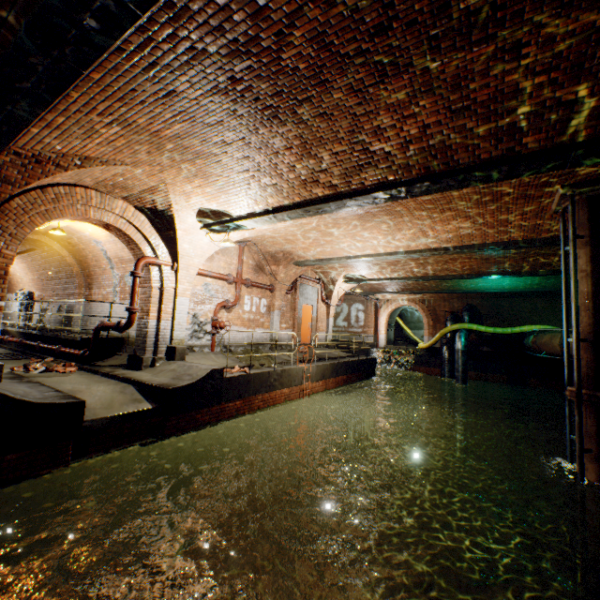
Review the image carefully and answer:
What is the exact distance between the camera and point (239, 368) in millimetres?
9586

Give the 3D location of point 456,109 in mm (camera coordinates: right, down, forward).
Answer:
(2242, -2740, 4309)

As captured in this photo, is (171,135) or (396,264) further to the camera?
(396,264)

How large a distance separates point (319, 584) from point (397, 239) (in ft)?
33.2

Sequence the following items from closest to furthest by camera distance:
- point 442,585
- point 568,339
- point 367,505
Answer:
1. point 568,339
2. point 442,585
3. point 367,505

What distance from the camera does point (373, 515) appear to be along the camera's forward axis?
36.2 feet

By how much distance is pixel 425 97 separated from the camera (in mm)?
4199

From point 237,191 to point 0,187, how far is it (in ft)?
14.9

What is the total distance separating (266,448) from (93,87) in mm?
9921

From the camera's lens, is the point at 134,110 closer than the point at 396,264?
Yes

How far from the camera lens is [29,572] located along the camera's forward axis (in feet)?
16.1

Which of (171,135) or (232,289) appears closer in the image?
(171,135)

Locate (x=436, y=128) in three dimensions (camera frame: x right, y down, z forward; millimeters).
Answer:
(2124, -2664, 4672)

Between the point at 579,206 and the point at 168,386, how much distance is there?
32.6ft

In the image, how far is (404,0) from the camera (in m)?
2.98

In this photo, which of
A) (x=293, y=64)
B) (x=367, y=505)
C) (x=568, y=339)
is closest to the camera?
(x=293, y=64)

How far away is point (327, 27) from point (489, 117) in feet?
8.86

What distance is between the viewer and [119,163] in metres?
6.39

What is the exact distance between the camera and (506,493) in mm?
13273

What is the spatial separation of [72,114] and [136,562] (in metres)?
8.78

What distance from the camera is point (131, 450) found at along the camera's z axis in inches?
255

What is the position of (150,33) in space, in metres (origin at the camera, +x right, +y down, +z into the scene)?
(-1.60, -2.85, 3.20)

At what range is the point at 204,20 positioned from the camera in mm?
3090
